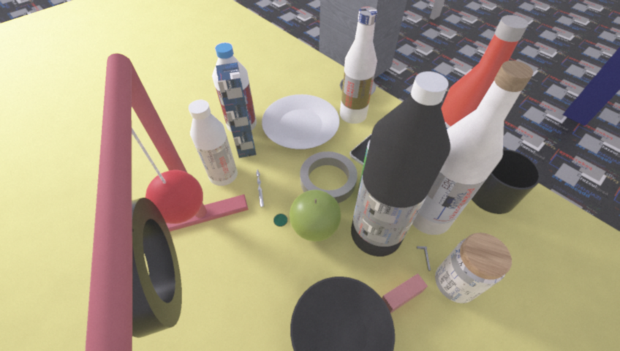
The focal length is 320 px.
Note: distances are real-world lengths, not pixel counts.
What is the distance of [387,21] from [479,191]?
1.515 metres

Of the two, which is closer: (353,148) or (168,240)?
(168,240)

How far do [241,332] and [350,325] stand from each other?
0.155 m

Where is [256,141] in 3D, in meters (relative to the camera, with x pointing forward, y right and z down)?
(0.675, -0.113, -0.071)

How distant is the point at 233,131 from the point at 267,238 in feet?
0.663

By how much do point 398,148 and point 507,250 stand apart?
0.706ft

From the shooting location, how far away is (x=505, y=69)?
32.9cm

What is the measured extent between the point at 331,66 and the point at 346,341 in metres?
0.637

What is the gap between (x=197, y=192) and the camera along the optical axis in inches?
15.33

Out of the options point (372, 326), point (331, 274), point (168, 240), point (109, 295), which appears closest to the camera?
point (109, 295)

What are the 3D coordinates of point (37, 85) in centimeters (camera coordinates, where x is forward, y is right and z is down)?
(78.4, -66.3, -21.8)

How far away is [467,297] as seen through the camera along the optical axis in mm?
453

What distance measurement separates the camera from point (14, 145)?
26.36 inches

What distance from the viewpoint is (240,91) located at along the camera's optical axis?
523 millimetres

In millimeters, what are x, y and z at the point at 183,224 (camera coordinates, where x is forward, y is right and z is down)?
(548, -215, 83)

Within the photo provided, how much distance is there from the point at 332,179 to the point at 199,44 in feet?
1.896

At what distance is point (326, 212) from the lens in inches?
19.31

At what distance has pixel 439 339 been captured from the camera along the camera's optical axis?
45.2 centimetres

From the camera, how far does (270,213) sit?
0.573m

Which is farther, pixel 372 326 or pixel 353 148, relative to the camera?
pixel 353 148

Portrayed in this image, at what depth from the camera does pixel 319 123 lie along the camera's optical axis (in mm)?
701

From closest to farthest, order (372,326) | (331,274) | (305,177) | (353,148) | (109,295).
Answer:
(109,295)
(372,326)
(331,274)
(305,177)
(353,148)

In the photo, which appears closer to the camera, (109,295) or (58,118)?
(109,295)
